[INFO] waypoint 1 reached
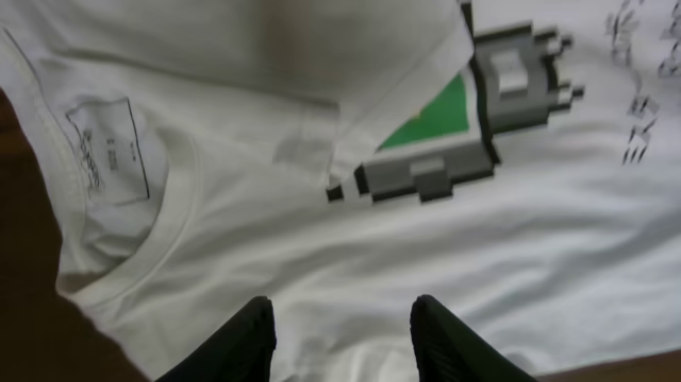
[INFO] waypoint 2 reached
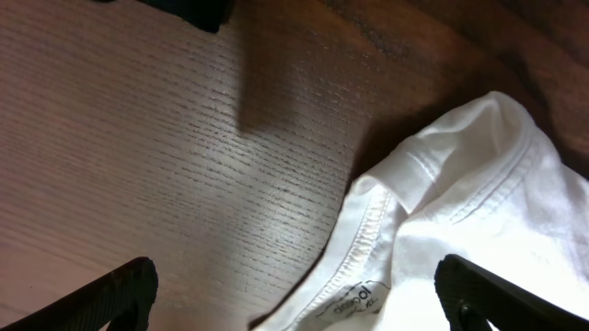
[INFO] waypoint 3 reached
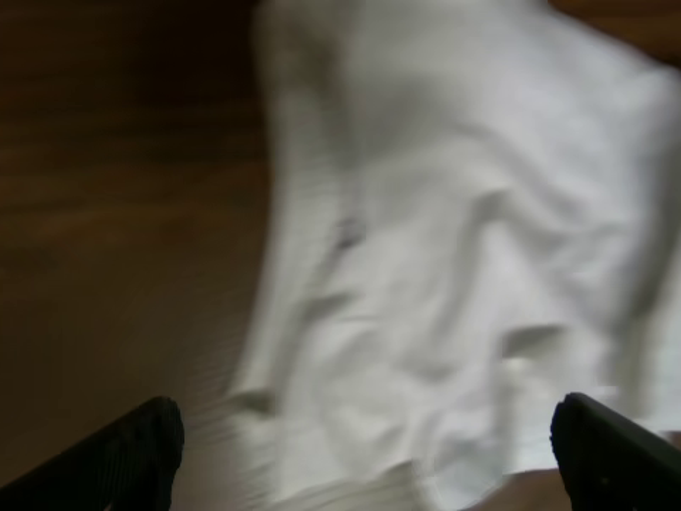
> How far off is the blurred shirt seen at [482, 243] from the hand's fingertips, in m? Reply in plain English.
Close to 0.143 m.
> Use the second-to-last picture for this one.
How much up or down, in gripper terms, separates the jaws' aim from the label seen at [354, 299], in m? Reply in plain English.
Estimate: 0.078 m down.
